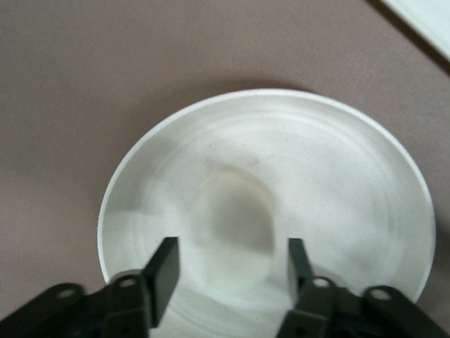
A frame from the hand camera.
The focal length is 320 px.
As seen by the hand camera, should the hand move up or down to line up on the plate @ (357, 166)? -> up
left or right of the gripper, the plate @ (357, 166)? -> right
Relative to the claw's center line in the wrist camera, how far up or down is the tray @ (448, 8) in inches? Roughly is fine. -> up by 5 inches
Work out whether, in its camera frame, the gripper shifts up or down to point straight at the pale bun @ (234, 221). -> up
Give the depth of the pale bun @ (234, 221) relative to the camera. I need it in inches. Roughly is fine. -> 8 inches
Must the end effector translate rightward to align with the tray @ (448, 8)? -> yes
